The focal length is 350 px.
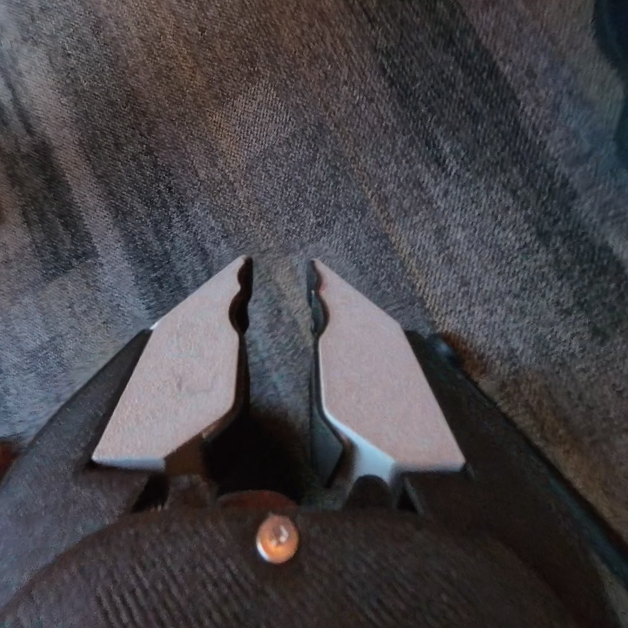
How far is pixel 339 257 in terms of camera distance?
58.4 cm

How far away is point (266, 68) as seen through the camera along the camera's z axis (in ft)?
1.923

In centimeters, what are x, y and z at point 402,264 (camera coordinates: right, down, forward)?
(13.6, -8.2, 56.9)

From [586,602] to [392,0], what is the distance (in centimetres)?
74.3

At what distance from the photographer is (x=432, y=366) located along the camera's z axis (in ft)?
0.287

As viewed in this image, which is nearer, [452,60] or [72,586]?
[72,586]

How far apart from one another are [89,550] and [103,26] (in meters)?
0.929

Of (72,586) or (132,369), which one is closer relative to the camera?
(72,586)

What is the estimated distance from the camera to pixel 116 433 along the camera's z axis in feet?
0.217

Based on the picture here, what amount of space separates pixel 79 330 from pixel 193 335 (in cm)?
72.7

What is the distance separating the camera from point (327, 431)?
7.3 cm

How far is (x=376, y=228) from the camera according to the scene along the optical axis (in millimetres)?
572

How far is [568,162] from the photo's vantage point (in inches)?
20.68

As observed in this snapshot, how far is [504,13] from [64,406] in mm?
736

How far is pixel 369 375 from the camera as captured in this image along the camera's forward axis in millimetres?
83

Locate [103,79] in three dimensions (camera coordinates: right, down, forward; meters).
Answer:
(-0.424, -0.471, 0.636)

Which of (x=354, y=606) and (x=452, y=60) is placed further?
(x=452, y=60)

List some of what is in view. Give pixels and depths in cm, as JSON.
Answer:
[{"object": "dark grey woven carpet", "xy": [271, 81], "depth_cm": 58.6}]
